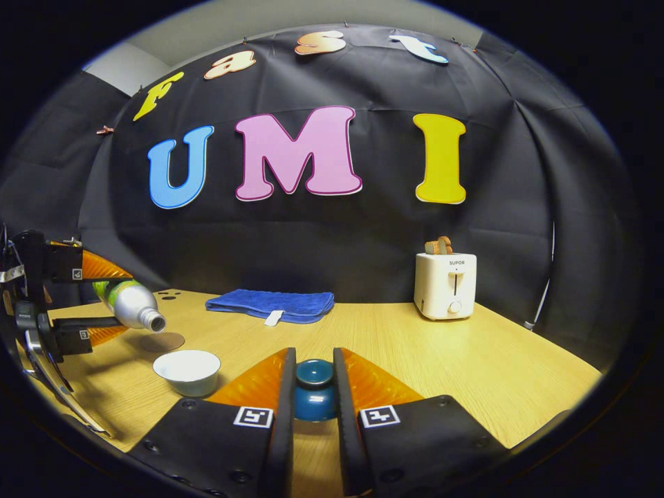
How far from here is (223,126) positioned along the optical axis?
0.588 metres

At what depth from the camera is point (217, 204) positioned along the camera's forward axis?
2.118 ft

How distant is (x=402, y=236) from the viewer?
23.86 inches

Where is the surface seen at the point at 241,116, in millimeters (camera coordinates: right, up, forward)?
(-289, 510, 576)

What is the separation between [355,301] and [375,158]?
486 mm

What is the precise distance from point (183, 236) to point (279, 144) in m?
0.500

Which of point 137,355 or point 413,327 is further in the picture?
point 413,327

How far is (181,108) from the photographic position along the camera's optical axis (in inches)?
22.38

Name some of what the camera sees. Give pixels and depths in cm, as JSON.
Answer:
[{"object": "white toaster", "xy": [445, 283], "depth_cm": 42.0}, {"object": "wooden table", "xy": [456, 360], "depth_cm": 25.8}, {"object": "bottle", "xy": [131, 303], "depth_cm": 19.1}, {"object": "folded blue cloth", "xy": [270, 305], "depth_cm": 58.8}, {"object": "dark teal teacup lid", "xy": [314, 391], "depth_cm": 9.7}]

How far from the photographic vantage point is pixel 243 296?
68.1 cm

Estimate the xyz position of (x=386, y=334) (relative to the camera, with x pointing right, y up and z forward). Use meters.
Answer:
(0.113, -0.192, 0.405)

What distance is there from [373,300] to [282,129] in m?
0.656

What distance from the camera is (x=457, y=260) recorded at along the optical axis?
40.5cm

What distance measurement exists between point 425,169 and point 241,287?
2.340 ft

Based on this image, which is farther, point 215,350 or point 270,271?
point 270,271

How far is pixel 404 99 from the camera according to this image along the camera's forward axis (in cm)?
50.3

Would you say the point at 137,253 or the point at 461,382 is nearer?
the point at 461,382

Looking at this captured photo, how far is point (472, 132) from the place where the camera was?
0.482 metres
